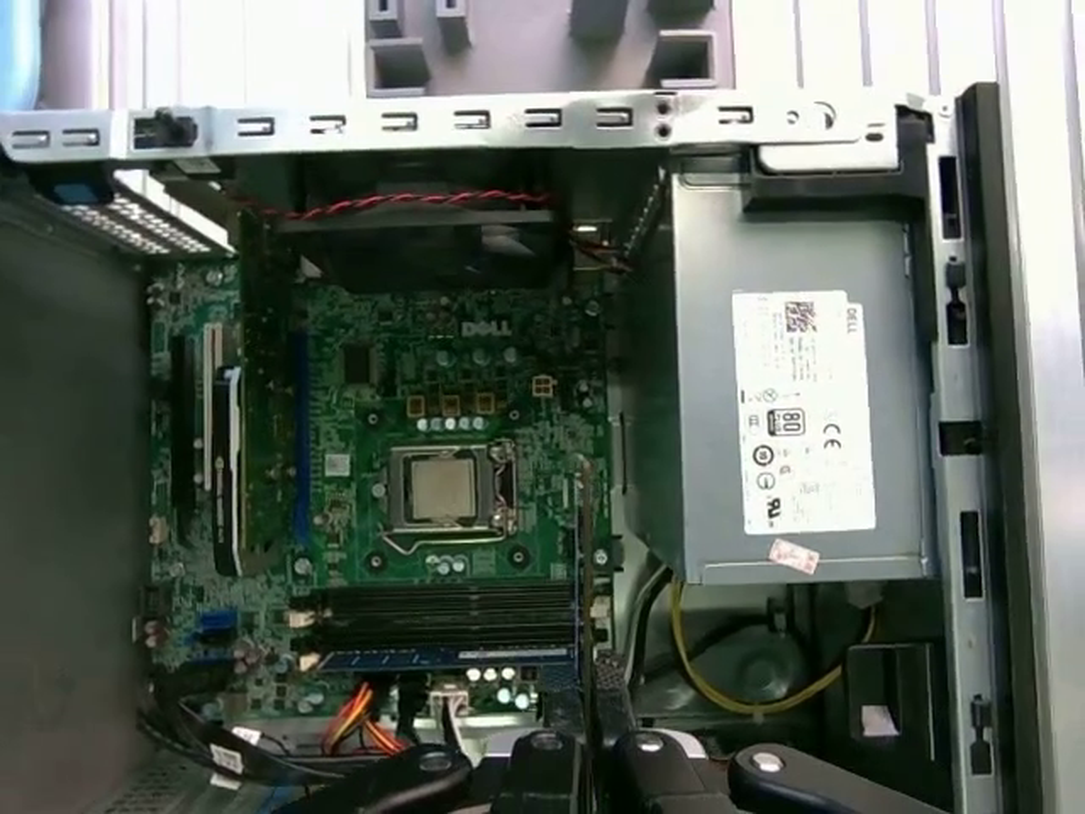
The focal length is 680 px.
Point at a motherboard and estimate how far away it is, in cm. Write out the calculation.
Location: (382, 470)
Edge pixels: (151, 472), (607, 482)
Size in the image = √((607 - 151)² + (482 - 472)²) = 456 px
Real size ≈ 24.1 cm
Distance = focal length × real size / size in the image = 680 × 24.1 / 456 = 35.9 cm
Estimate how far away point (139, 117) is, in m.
0.203
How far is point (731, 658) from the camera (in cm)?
36.3
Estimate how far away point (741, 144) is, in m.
0.209
